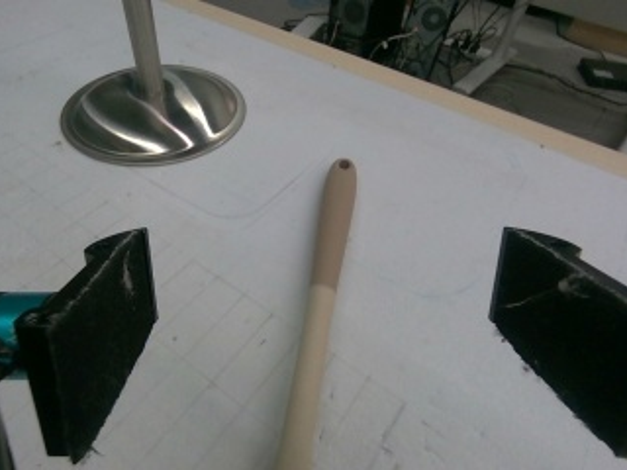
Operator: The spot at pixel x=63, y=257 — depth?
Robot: About 235 mm
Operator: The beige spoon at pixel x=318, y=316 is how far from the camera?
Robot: About 214 mm
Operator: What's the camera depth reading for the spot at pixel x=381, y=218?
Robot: About 285 mm
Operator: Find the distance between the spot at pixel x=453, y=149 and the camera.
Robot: About 345 mm
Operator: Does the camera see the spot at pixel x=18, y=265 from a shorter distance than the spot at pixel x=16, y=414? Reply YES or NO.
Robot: NO
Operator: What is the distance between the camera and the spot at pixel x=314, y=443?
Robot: About 187 mm
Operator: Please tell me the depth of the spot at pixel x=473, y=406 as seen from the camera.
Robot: About 207 mm
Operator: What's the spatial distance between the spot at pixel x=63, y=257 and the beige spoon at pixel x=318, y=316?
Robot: About 151 mm
